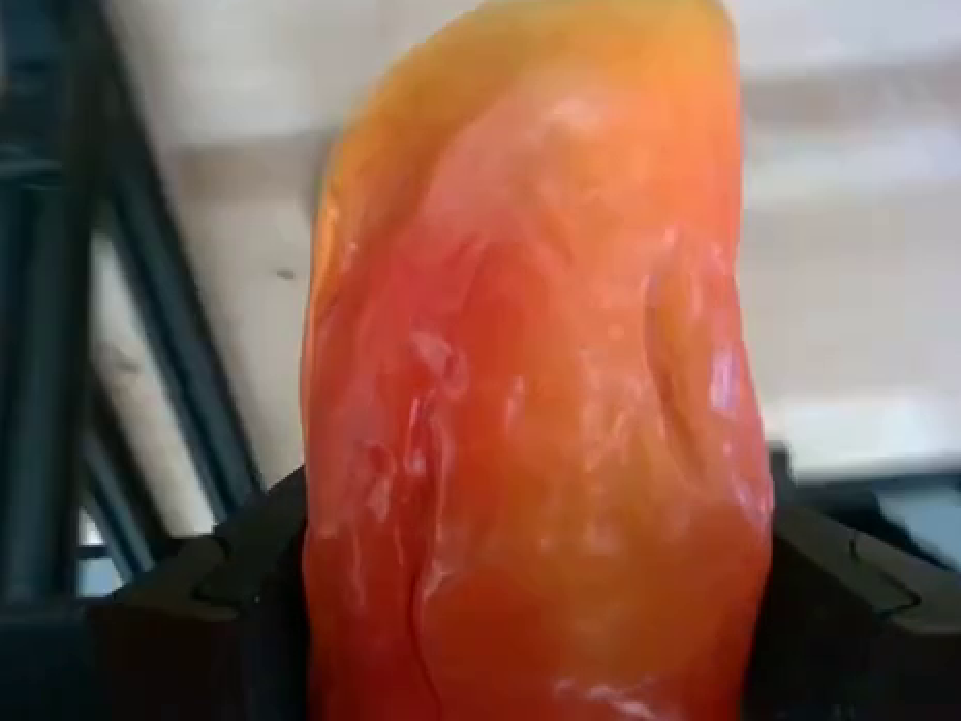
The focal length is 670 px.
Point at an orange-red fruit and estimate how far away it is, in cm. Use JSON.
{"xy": [534, 370], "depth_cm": 6.7}
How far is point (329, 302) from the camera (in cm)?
7.4
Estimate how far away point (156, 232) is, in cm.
24.3
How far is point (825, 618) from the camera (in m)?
0.065
